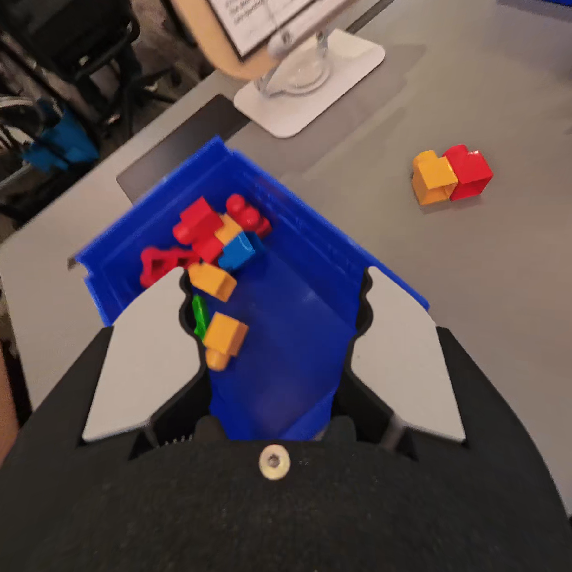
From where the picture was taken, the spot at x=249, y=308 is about 31.8 centimeters away.
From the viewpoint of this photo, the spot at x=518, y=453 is 5.6 centimeters away.
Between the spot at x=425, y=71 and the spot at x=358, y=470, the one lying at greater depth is the spot at x=425, y=71.
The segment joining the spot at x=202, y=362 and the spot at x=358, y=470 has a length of 4.7 centimeters.
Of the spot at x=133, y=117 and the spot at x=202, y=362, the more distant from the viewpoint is the spot at x=133, y=117.
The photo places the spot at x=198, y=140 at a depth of 44.7 centimeters.
